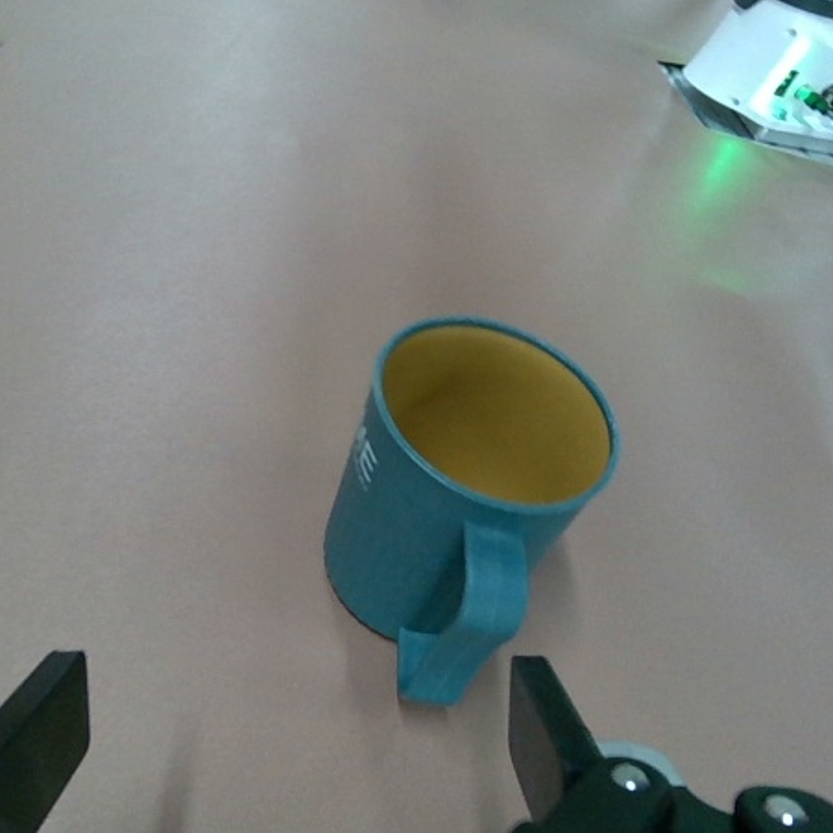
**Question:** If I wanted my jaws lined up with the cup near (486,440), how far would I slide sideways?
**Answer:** right by 6.3 cm

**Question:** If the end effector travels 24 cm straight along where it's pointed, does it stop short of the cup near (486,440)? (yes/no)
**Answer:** no

